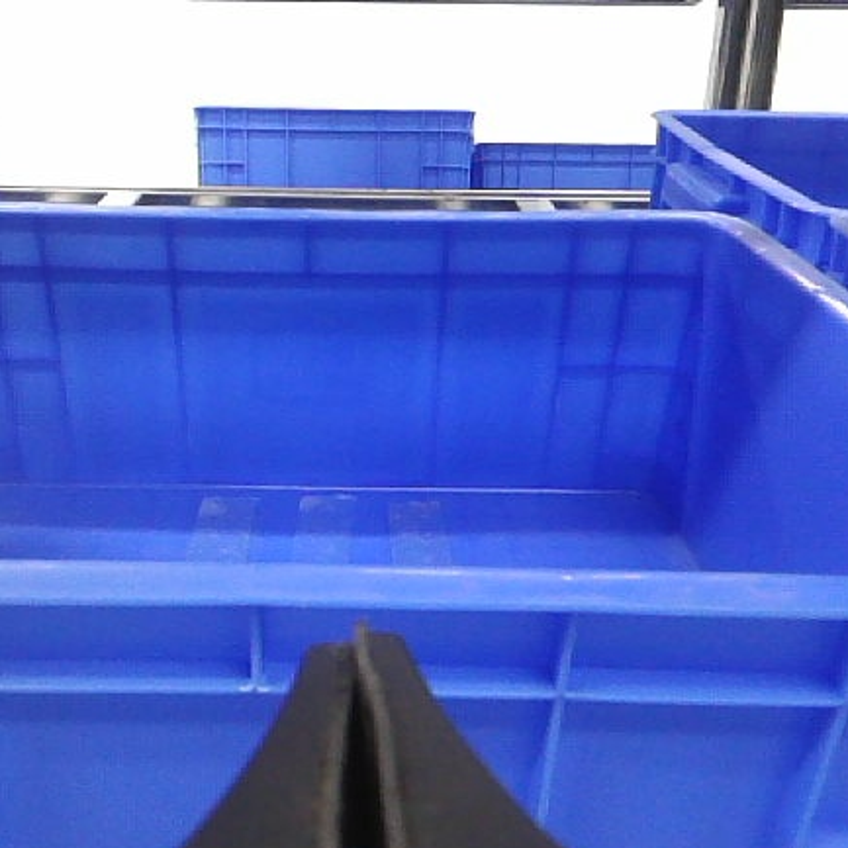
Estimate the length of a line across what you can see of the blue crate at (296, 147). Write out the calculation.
True size ≈ 38.5 cm
Edges: (198, 146), (470, 150)
Size in pixels = √((470 - 198)² + (150 - 146)²) = 272 px
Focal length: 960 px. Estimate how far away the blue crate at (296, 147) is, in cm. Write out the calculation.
Distance from the camera = focal length · true size / size in pixels = 960 · 38.5 / 272 = 135.9 cm
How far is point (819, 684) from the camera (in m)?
0.213
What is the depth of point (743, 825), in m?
0.238
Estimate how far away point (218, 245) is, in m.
0.472
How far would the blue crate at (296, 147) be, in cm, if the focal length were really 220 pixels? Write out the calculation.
Distance from the camera = focal length · true size / size in pixels = 220 · 38.5 / 272 = 31.1 cm
